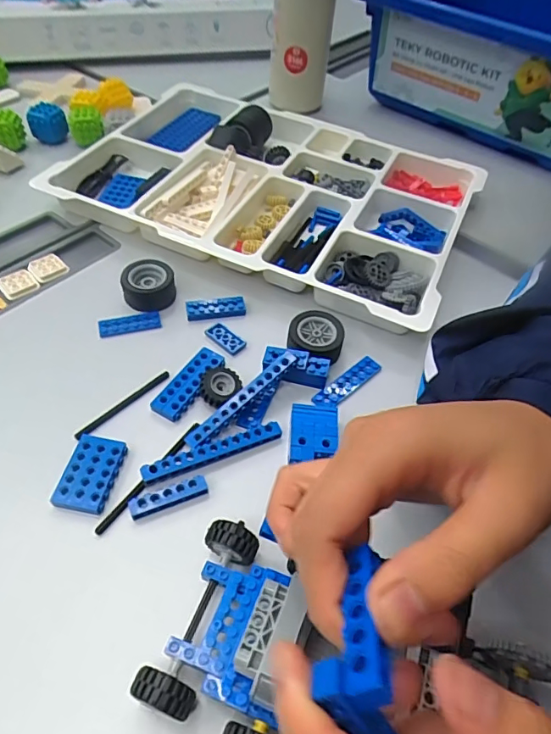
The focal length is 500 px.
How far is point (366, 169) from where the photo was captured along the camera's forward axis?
0.517m

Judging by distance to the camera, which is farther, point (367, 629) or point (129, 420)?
point (129, 420)

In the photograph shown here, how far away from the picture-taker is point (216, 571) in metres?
0.270

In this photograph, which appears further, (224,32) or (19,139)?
(224,32)

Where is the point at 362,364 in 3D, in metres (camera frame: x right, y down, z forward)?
(0.068, -0.002, 0.390)

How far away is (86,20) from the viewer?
67.6 cm

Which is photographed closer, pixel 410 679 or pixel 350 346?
pixel 410 679

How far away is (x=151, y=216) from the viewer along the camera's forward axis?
455mm

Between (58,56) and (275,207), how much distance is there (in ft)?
1.493

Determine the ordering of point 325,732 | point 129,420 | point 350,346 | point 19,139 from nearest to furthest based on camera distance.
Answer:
point 325,732 → point 129,420 → point 350,346 → point 19,139

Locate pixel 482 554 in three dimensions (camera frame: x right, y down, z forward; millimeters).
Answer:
(61, 55, 147)

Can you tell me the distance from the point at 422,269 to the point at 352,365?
11.8cm

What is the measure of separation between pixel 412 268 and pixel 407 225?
0.079 metres

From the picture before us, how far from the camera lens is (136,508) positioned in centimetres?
30.3

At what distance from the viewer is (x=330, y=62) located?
2.353 ft

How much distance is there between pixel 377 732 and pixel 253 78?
2.364ft

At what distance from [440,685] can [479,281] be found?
1.360 feet

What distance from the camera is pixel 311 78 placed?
0.642m

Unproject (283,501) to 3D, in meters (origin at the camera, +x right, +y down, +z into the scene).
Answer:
(0.004, 0.059, 0.221)

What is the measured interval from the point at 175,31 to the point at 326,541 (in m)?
0.782

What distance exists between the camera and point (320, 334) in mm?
387

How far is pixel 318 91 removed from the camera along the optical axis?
0.662 m

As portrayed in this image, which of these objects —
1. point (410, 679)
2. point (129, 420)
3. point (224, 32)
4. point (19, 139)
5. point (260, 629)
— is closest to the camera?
point (410, 679)
